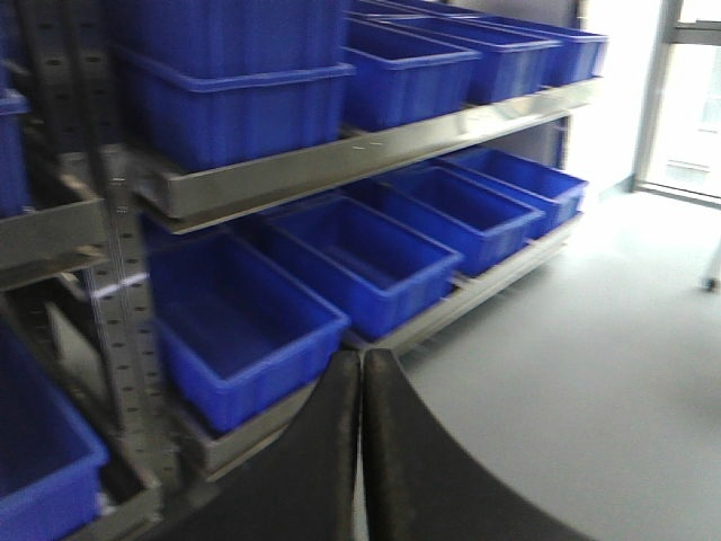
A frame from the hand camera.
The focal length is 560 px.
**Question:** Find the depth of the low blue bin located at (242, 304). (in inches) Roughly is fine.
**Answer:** 62 in

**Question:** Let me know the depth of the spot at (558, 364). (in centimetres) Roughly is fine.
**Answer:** 178 cm

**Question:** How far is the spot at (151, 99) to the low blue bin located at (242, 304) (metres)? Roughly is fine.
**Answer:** 0.73 m

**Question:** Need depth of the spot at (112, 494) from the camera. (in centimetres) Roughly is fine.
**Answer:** 103 cm

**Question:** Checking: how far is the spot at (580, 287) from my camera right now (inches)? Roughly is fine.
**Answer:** 88 in

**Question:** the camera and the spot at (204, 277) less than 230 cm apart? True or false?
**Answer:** true

